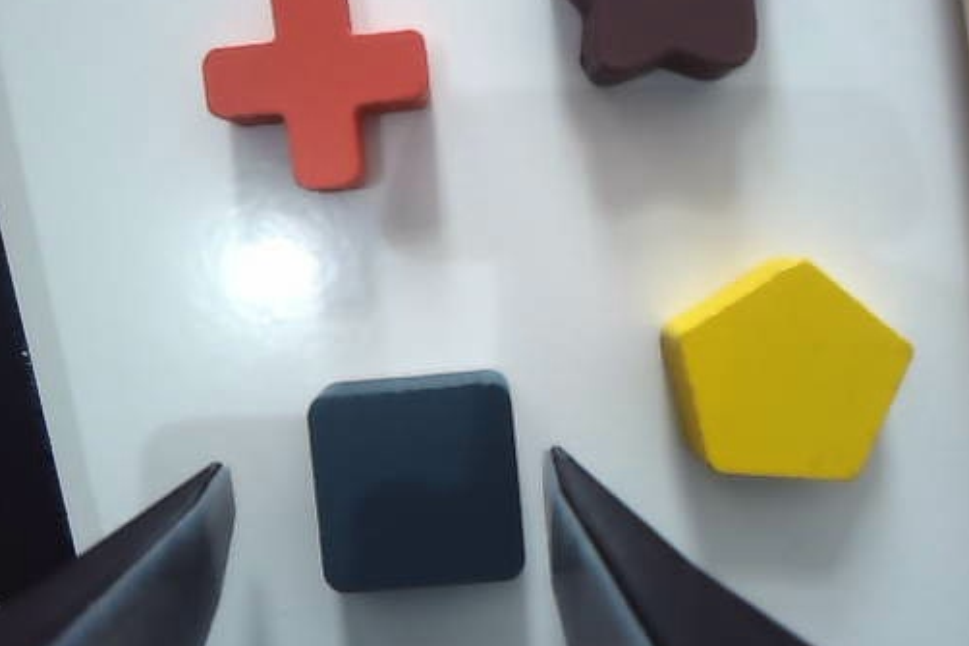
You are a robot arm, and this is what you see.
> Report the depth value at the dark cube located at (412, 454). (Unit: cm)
14.8cm
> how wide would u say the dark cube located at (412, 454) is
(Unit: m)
0.034m
